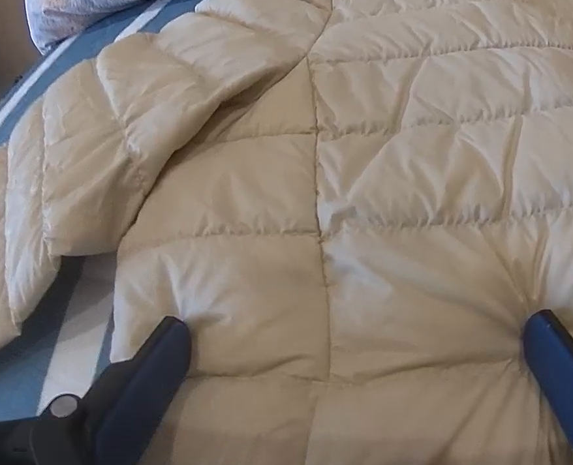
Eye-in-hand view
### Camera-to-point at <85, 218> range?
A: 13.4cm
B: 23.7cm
A: 13.4cm

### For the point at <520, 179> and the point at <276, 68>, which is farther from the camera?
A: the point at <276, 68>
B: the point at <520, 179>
A: the point at <276, 68>

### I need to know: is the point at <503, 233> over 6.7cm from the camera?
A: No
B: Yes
B: Yes

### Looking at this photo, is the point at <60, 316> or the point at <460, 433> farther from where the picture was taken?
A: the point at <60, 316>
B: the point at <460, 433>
A: the point at <60, 316>

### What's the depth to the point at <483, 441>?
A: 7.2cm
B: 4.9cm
A: 7.2cm

